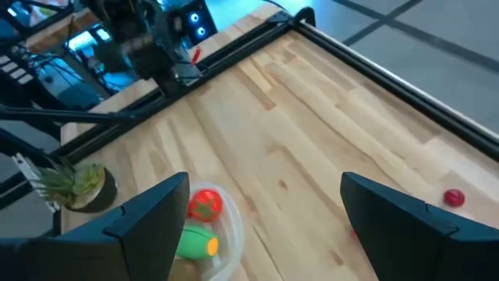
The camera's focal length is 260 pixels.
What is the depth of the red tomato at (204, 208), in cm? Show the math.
True span ≈ 5.3 cm
Edges: (200, 220), (212, 190)
Apparent span = sqrt((212 - 200)^2 + (220 - 190)^2) = 32 px
Depth = focal length * true span / apparent span = 260 * 5.3 / 32 = 43.1 cm
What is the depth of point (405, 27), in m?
1.83
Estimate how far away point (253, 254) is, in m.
0.40
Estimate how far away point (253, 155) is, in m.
0.50
